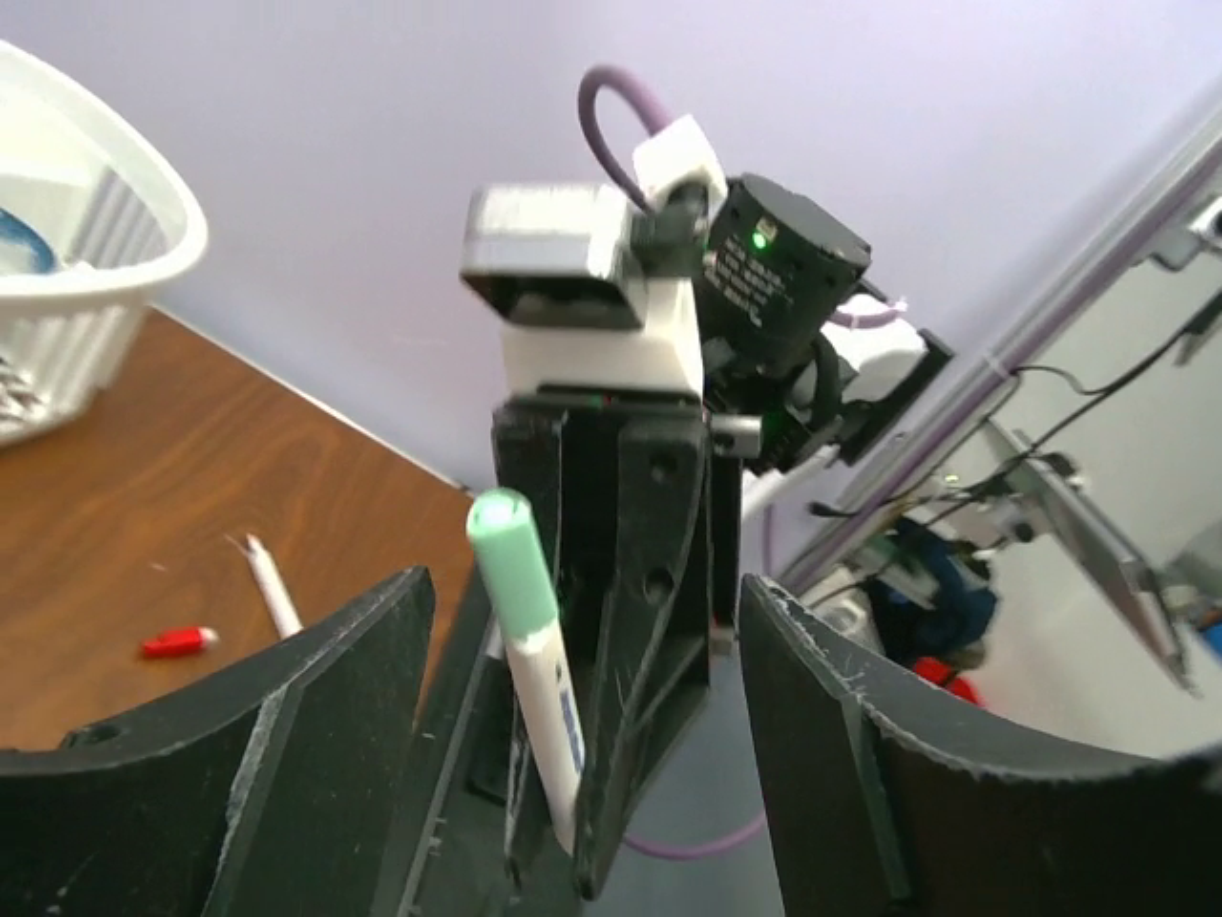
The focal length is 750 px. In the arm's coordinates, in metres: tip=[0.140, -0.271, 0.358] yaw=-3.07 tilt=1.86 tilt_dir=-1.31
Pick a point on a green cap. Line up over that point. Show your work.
Green cap: pixel (503, 533)
Going straight down, the gripper lands at: (545, 635)
Gap right in the image ≈ -0.019 m
Gap up in the image ≈ -0.003 m
Image right, in the arm's axes = (cos(yaw), sin(yaw)) = (cos(-3.07), sin(-3.07)) = (-0.997, -0.072)
Image up, in the arm's axes = (-sin(yaw), cos(yaw)) = (0.072, -0.997)
Move = gap right × image right + gap up × image up = -0.019 × (-0.997, -0.072) + (-0.003) × (0.072, -0.997) = (0.019, 0.004) m
Goal = tip + move = (0.140, -0.271) + (0.019, 0.004) = (0.159, -0.267) m
Distance to move = √(0.019² + 0.004²) = 0.019 m
Lined up to begin with (within 0.02 m)? 0.019 < 0.02, so yes
